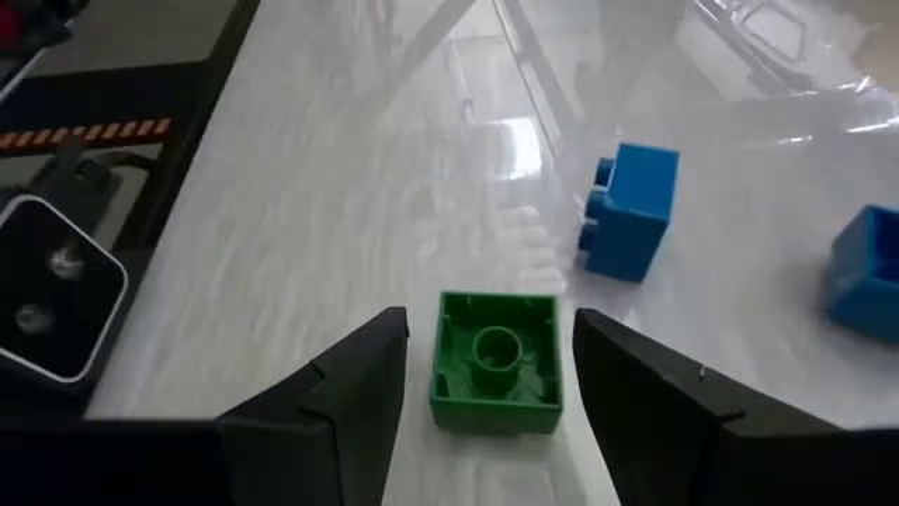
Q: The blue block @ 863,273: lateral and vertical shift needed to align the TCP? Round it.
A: 10 cm to the right / 1 cm up
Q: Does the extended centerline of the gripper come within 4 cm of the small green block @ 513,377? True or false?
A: true
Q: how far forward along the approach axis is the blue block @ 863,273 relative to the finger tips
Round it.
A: 2 cm
